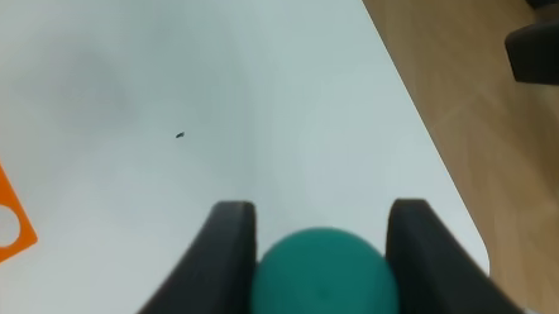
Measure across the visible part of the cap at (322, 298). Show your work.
True size ≈ 1.9 cm
Edge pixels: (252, 298), (397, 298)
Size in pixels = 397 - 252 = 145 px
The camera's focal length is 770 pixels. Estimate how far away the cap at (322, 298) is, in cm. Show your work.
Depth = focal length · true size / size in pixels = 770 · 1.9 / 145 = 10.1 cm
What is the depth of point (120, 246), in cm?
40.6
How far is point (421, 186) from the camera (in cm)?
67.1
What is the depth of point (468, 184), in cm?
226.3
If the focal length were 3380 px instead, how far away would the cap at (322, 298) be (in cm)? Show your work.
Depth = focal length · true size / size in pixels = 3380 · 1.9 / 145 = 44.3 cm
